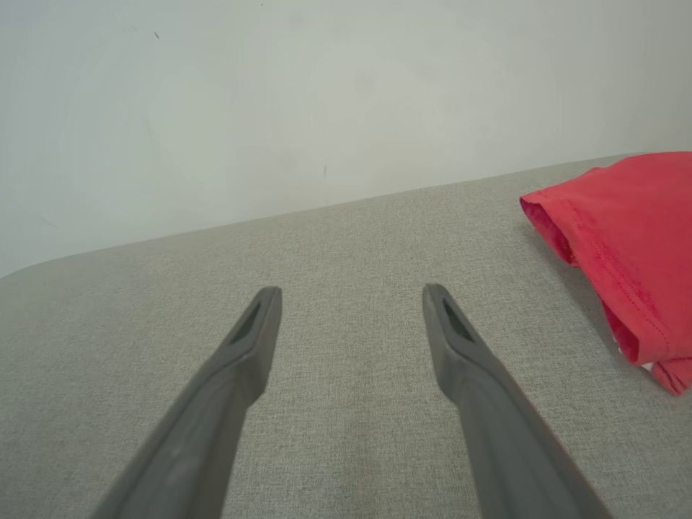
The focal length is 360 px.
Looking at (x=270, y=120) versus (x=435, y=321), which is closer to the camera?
(x=435, y=321)

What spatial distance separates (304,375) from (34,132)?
28.26 inches

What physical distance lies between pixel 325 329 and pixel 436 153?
434mm

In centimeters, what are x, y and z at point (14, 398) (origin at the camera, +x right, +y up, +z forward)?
(-27.3, -11.5, 28.5)

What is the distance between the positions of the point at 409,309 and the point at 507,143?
44.2 centimetres

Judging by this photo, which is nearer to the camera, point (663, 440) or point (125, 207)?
point (663, 440)

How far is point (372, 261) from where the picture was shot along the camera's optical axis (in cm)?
32.4

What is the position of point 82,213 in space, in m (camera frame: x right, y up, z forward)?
(-0.514, 0.089, 0.712)

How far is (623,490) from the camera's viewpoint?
14.0 cm

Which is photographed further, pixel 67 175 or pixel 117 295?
pixel 67 175

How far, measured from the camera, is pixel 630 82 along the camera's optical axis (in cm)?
50.4

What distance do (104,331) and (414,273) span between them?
288mm

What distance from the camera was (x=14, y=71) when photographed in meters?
0.586

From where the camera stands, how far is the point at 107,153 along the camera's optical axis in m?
0.646

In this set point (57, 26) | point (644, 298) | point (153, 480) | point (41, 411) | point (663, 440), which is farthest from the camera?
point (57, 26)

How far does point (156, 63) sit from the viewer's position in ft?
1.851

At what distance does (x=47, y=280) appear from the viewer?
479 mm

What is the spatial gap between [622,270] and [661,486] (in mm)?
113

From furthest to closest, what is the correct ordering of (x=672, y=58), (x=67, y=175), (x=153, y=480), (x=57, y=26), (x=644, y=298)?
(x=67, y=175), (x=57, y=26), (x=672, y=58), (x=644, y=298), (x=153, y=480)

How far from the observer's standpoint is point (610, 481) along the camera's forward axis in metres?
0.144

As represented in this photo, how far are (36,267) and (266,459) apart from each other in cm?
55.6

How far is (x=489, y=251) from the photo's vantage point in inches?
11.60

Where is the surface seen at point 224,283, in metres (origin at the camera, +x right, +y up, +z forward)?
(-0.119, -0.024, 0.351)
